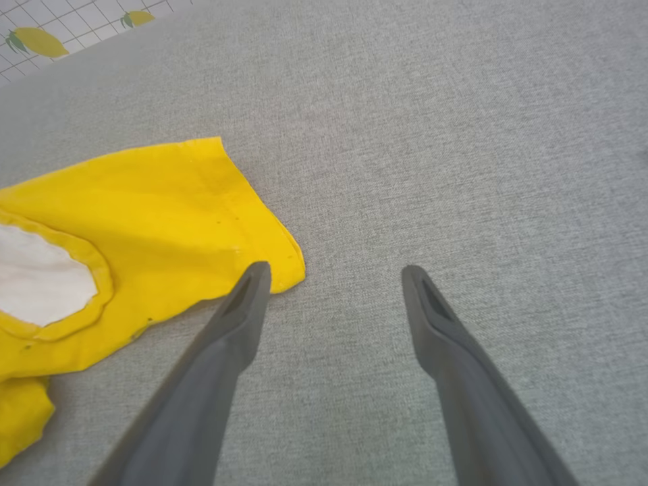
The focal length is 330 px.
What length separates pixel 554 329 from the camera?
0.416ft

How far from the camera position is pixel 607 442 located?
11.3cm

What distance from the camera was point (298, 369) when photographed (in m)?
0.142

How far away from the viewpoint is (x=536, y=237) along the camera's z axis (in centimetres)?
14.0

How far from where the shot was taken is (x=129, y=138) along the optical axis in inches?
8.82

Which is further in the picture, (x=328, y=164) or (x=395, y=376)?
(x=328, y=164)

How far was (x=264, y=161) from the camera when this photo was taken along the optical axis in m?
0.186

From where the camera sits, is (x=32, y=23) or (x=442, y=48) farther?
(x=32, y=23)

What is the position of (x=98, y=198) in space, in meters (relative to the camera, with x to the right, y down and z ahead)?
(-0.109, -0.022, 0.160)

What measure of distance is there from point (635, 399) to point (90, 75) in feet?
1.345

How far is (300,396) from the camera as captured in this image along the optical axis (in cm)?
13.9

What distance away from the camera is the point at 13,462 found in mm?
161

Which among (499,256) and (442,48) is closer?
(499,256)

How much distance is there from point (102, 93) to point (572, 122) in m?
0.318

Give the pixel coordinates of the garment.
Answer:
(148, 202)

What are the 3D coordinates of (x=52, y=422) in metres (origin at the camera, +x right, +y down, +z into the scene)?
(-0.135, 0.089, 0.163)

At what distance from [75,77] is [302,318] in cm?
31.1

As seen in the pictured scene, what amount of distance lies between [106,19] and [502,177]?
3.033ft
